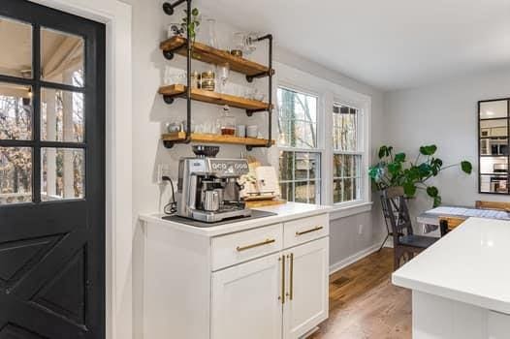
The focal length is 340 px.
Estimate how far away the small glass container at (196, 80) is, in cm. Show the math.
Edge pixels: (196, 70), (196, 88)
True size ~ 11.2 cm
Apparent size = 88 - 70 = 18 px
Depth = focal length * true size / apparent size = 340 * 11.2 / 18 = 211.6 cm
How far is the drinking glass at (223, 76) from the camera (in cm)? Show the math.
Edge pixels: (223, 65), (223, 92)
True size ~ 18.5 cm
Apparent size = 92 - 65 = 27 px
Depth = focal length * true size / apparent size = 340 * 18.5 / 27 = 233.0 cm
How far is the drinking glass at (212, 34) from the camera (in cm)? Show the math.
Edge pixels: (210, 18), (213, 47)
True size ~ 19.5 cm
Apparent size = sqrt((213 - 210)**2 + (47 - 18)**2) = 29 px
Depth = focal length * true size / apparent size = 340 * 19.5 / 29 = 228.6 cm
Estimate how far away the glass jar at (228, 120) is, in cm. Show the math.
Edge pixels: (227, 105), (227, 135)
True size ~ 21.7 cm
Apparent size = 135 - 105 = 30 px
Depth = focal length * true size / apparent size = 340 * 21.7 / 30 = 245.9 cm
